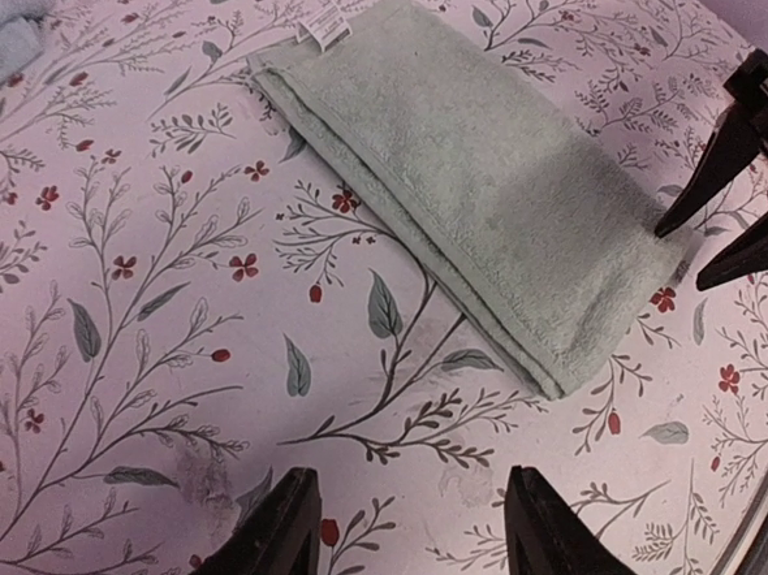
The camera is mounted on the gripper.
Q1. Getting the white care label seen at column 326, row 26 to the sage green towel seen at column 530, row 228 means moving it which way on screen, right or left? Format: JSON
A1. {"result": "right"}

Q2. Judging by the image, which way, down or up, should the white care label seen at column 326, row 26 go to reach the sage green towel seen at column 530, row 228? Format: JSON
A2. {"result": "down"}

